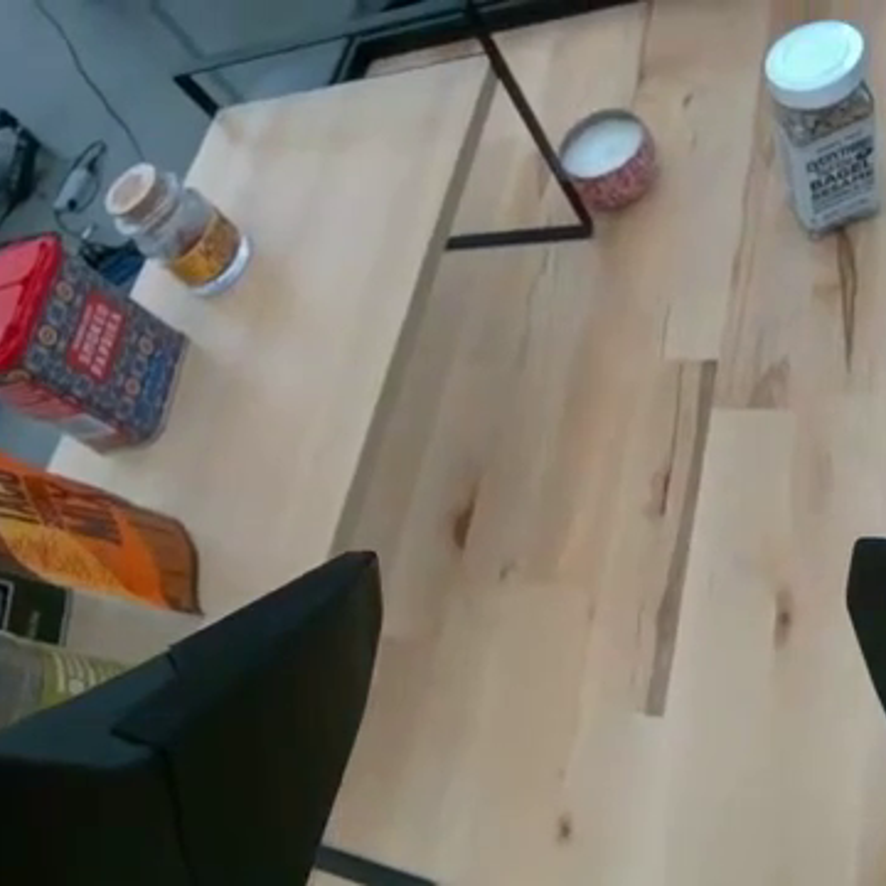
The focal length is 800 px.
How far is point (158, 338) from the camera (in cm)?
38.8
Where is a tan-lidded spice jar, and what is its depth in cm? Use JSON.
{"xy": [163, 212], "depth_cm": 37.4}
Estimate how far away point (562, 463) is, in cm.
46.2
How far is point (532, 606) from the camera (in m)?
0.431
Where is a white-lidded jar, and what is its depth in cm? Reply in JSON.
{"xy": [815, 65], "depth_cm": 37.4}
